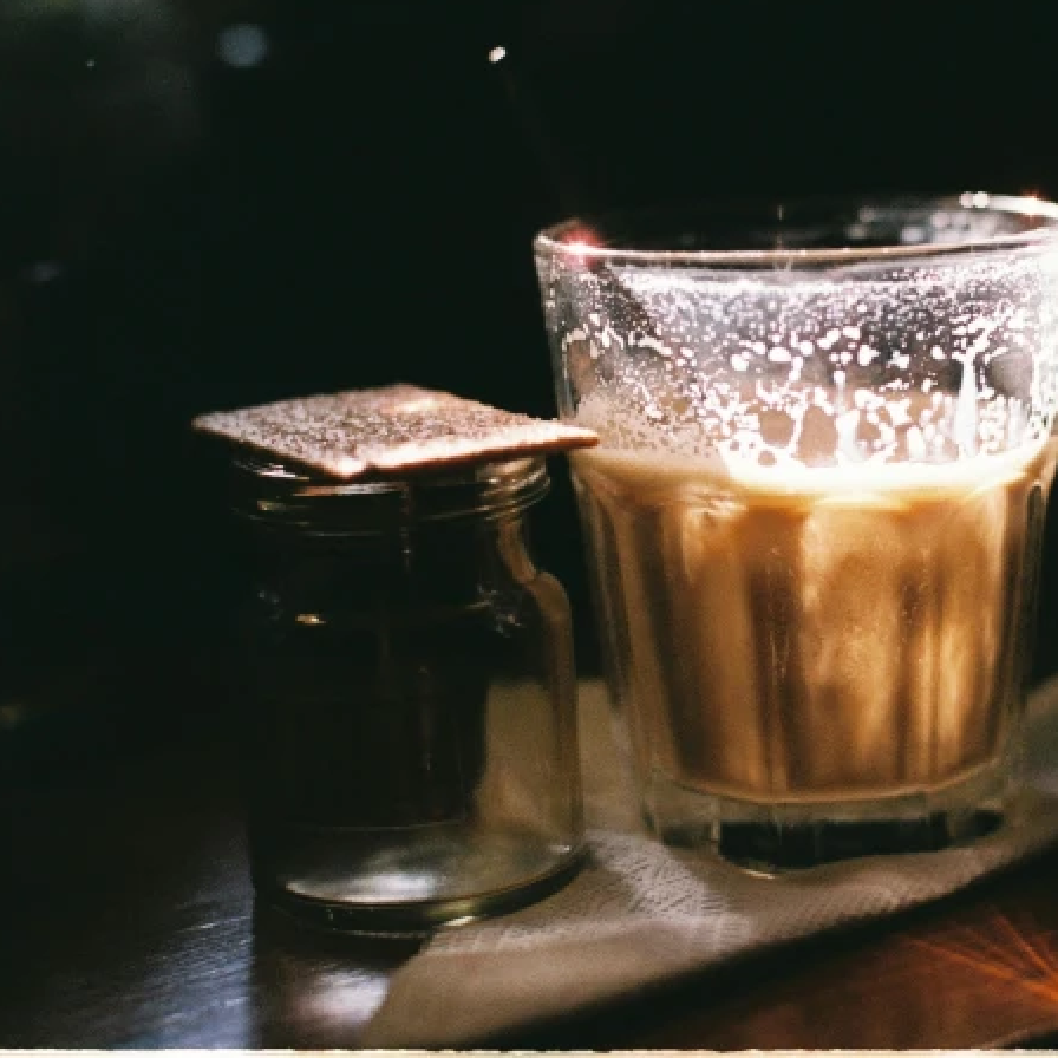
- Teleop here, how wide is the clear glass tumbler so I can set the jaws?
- 7.3 centimeters
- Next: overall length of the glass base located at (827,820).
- 5.7 centimeters
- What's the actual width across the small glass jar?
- 5.1 centimeters
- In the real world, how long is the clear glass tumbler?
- 10.3 centimeters
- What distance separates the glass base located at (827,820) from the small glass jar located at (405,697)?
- 6.9 centimeters
